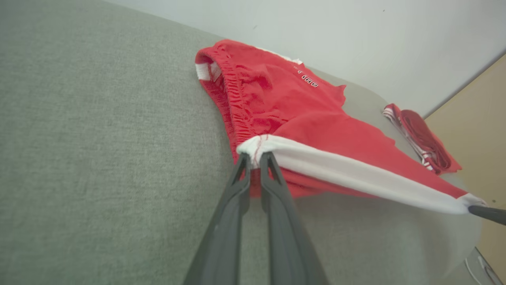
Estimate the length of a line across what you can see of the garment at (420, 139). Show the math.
Actual span ≈ 5.1 cm
Edges: (412, 146), (431, 131)
Span in the image = √((431 - 412)² + (146 - 131)²) = 24 px
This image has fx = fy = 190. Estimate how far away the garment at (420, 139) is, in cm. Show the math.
Distance from the camera = focal length · actual span / span in the image = 190 · 5.1 / 24 = 40.4 cm
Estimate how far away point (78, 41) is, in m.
0.181
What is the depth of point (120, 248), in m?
0.109
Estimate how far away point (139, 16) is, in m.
0.268
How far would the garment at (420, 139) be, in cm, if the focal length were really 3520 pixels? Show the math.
Distance from the camera = focal length · actual span / span in the image = 3520 · 5.1 / 24 = 748.0 cm
